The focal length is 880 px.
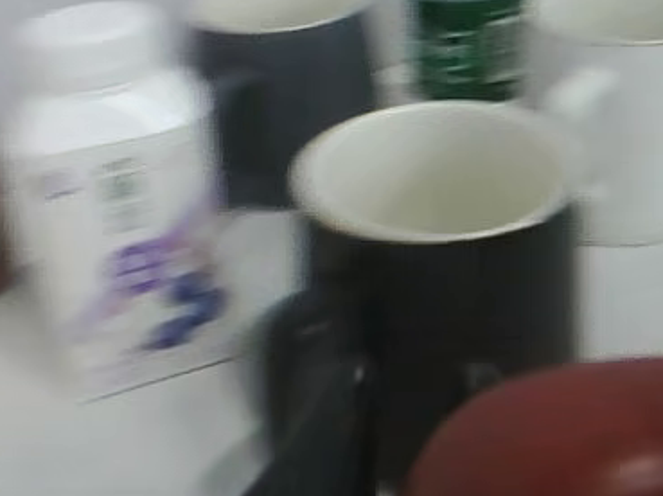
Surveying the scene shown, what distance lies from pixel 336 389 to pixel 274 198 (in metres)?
0.296

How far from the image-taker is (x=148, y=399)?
1.003 feet

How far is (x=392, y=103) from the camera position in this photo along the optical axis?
486 mm

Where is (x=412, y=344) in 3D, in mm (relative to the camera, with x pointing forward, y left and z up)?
(229, -21, -25)

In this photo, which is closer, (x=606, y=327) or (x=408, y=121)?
(x=408, y=121)

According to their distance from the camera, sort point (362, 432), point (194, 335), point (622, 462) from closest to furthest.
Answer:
point (622, 462) → point (362, 432) → point (194, 335)

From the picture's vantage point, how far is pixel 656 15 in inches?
14.51

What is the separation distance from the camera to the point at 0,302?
36.2 centimetres

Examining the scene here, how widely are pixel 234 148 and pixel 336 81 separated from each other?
5.3cm

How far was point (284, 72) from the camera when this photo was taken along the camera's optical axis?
1.214ft

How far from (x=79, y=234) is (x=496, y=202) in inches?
5.14

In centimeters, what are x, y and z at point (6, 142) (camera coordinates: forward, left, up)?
(27.3, 9.7, 3.2)

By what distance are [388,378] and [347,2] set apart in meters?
0.219

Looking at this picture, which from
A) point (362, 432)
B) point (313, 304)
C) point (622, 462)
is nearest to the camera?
point (622, 462)

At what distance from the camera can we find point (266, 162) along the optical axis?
0.389 m

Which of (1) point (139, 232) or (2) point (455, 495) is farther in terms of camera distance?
(1) point (139, 232)

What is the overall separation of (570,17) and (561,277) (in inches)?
6.76

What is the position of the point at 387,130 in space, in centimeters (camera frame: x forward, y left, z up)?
(28.2, -1.8, 3.8)

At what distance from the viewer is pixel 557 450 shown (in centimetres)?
6.6

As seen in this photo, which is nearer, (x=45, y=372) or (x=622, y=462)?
(x=622, y=462)

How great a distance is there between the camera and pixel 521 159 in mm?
268

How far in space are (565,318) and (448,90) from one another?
0.603 ft

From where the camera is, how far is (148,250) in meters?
0.286
